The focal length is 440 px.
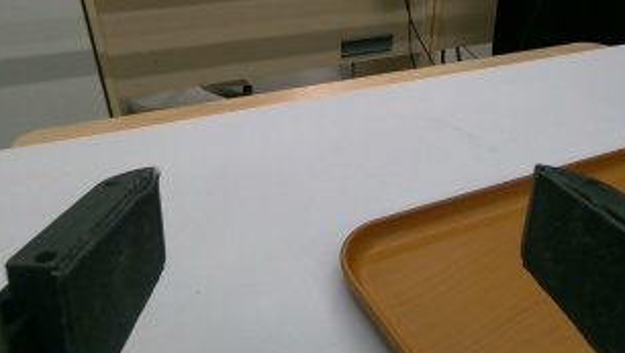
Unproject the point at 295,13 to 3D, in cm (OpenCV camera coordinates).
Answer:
(-5.7, -52.4, 139.9)

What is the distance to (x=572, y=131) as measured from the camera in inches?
14.15

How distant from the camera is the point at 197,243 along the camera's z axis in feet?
0.798

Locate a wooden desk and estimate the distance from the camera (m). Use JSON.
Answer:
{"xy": [272, 11], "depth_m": 1.368}

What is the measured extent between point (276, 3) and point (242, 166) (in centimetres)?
116.9

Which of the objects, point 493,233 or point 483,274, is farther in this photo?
point 493,233

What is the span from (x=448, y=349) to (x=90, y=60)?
129.5 centimetres

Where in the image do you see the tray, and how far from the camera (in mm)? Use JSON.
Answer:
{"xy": [434, 256], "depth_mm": 227}

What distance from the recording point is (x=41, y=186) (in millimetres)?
300

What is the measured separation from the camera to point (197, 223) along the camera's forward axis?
0.261 meters

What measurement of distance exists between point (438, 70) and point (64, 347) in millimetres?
567

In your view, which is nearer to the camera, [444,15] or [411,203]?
[411,203]

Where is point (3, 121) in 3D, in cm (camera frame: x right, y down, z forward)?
(-85.4, -15.2, 118.0)

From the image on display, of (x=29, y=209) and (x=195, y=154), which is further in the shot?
(x=195, y=154)

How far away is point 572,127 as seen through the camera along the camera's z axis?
367 millimetres

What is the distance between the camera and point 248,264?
228 millimetres

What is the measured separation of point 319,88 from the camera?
1.694 ft

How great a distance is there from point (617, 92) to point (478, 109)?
148 mm

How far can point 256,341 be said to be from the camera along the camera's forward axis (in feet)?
0.609
